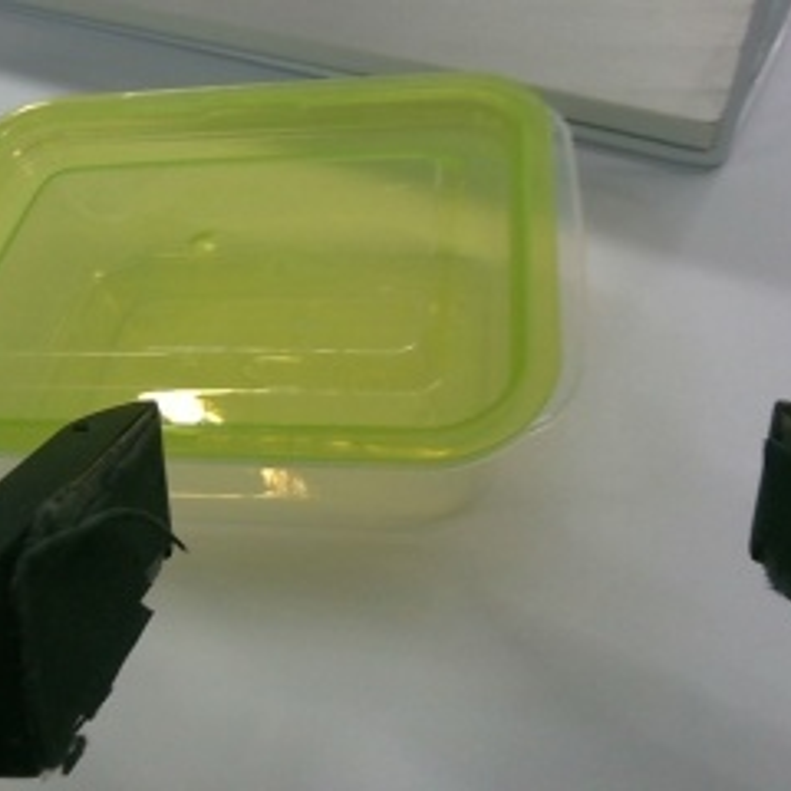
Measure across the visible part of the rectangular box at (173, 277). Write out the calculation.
Actual size: about 11.3 cm
Endpoints: (162, 93), (189, 534)
Size in pixels = sqrt((189 - 162)^2 + (534 - 93)^2) = 442 px
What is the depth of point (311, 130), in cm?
18.2
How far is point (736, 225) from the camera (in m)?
0.205
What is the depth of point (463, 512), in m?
0.166
